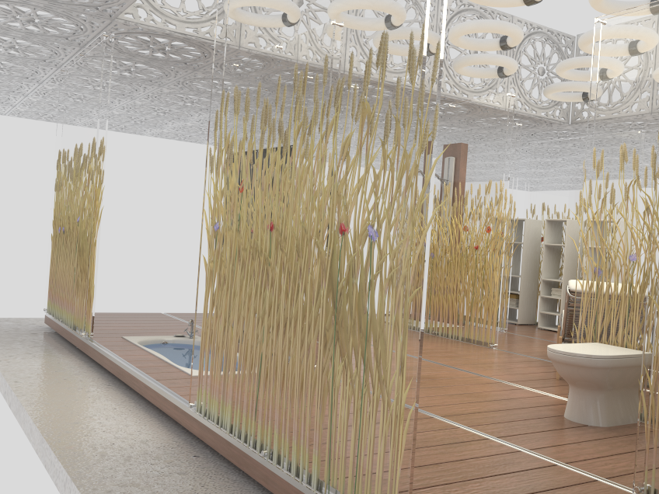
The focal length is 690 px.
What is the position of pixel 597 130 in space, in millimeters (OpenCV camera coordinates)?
(1787, -781, 4575)

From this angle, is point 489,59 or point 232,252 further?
point 489,59

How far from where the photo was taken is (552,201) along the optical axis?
31.3ft

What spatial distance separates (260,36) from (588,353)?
252cm

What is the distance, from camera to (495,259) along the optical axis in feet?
22.9

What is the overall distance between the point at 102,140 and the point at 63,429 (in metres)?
2.88

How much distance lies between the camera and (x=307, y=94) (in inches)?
112

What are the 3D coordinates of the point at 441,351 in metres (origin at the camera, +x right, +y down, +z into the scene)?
(1.06, 0.99, 6.54)

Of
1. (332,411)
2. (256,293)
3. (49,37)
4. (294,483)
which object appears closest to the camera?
(332,411)

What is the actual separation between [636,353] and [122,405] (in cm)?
317

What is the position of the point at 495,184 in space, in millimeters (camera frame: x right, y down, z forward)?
(1701, -642, 7042)

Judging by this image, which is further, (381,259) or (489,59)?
(489,59)

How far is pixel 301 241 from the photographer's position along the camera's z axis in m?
2.81

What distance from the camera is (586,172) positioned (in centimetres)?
463

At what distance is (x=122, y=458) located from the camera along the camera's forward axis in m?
3.39

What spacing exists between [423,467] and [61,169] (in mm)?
5400

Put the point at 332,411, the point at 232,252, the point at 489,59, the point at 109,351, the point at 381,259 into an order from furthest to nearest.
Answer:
the point at 489,59
the point at 109,351
the point at 232,252
the point at 332,411
the point at 381,259

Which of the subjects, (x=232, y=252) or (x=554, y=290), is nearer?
(x=232, y=252)

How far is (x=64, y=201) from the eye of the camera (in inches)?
268

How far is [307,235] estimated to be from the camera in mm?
2779

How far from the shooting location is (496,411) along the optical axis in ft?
13.9

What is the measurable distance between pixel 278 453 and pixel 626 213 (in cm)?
278

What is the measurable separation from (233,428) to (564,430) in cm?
188
